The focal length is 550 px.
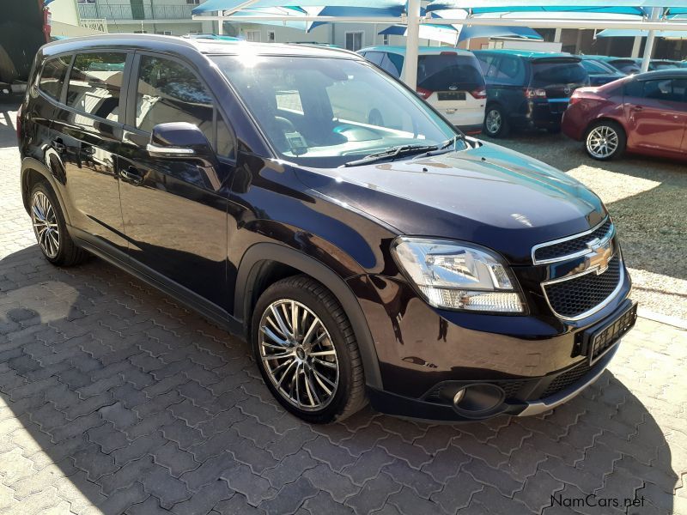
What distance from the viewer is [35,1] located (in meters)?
13.2

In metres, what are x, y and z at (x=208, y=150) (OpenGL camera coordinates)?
(-0.72, 0.57, -2.94)

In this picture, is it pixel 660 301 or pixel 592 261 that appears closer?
pixel 592 261

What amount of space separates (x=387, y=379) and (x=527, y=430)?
3.16 ft

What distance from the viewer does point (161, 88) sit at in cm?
332

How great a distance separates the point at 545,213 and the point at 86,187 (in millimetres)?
3154

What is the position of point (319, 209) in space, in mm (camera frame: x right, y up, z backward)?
(-108, 217, -2520)

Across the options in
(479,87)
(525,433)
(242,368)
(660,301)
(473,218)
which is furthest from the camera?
(479,87)

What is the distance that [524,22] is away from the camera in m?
6.88

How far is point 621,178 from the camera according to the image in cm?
830

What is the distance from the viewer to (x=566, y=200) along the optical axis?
2.69m

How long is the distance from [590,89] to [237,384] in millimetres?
8708

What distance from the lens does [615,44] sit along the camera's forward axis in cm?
3572

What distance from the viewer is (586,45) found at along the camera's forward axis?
35.5m

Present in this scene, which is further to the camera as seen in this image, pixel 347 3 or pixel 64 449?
pixel 347 3

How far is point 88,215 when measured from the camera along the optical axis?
405 cm

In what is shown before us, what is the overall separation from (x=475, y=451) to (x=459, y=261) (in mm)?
1067

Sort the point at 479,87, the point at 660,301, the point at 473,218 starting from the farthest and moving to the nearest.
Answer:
the point at 479,87, the point at 660,301, the point at 473,218

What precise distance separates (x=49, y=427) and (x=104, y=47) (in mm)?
2558

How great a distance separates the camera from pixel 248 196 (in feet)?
9.19

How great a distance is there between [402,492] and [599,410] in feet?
4.31

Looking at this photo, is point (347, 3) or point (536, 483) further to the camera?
point (347, 3)

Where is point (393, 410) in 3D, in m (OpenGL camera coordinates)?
(0.23, -0.69, -2.50)
